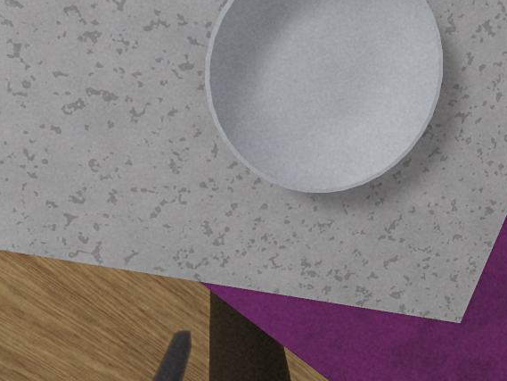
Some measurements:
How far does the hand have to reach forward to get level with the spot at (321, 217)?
10.6 in
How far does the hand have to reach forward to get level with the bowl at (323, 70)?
10.5 in
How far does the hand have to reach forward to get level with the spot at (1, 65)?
9.4 in
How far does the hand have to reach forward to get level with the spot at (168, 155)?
9.9 in
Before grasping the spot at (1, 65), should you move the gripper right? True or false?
false
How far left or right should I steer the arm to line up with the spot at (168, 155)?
3.9 in to the left
